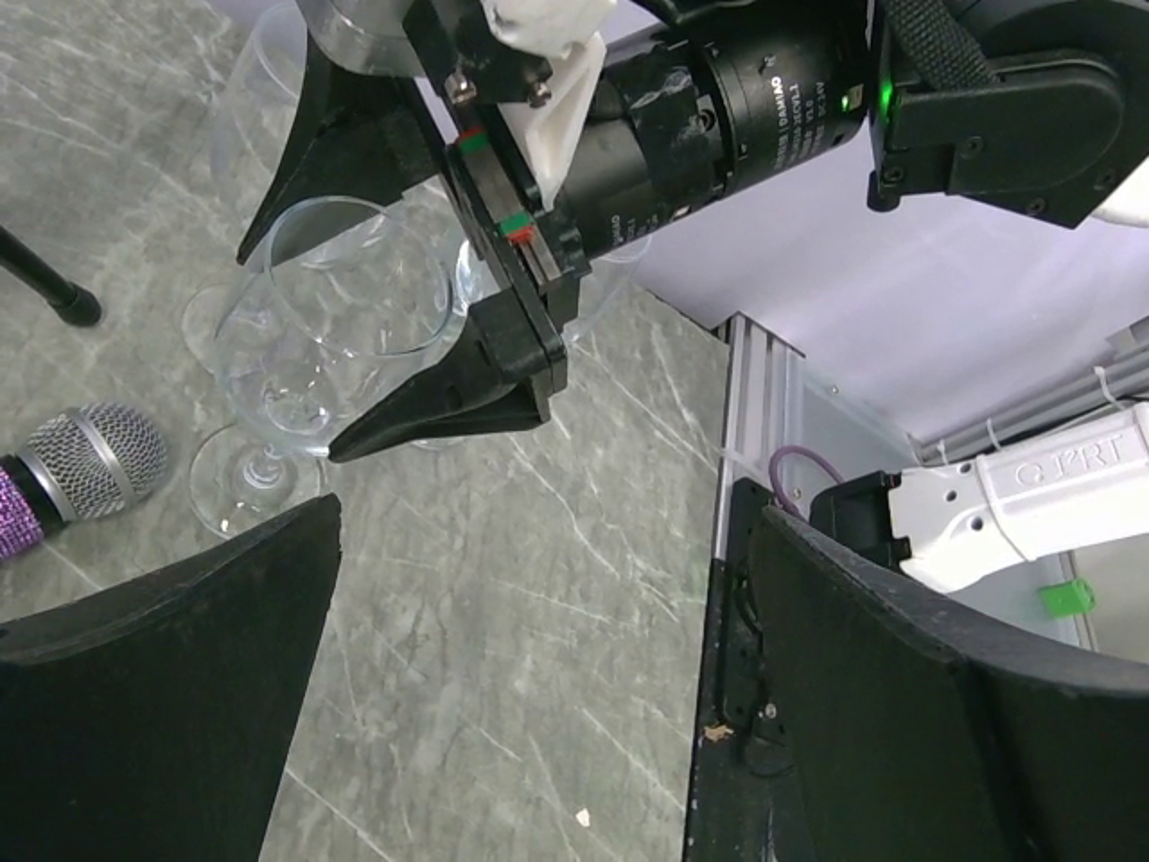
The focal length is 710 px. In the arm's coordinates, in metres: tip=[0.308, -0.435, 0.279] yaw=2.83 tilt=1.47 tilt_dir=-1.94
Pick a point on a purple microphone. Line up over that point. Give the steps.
Purple microphone: pixel (94, 458)
Spot straight below the gripper: (287, 721)
Gap right in the image ≈ -0.112 m
Gap up in the image ≈ 0.086 m
Image right, in the arm's axes = (cos(yaw), sin(yaw)) = (cos(2.83), sin(2.83)) = (-0.952, 0.307)
Image up, in the arm's axes = (-sin(yaw), cos(yaw)) = (-0.307, -0.952)
Move = gap right * image right + gap up * image up = -0.112 * (-0.952, 0.307) + 0.086 * (-0.307, -0.952) = (0.080, -0.116) m
Target = tip + move = (0.308, -0.435) + (0.080, -0.116) = (0.388, -0.551) m
Distance to move = sqrt(0.080^2 + (-0.116)^2) = 0.141 m
Lined up before the move (within 0.02 m)? 0.141 >= 0.02, so no
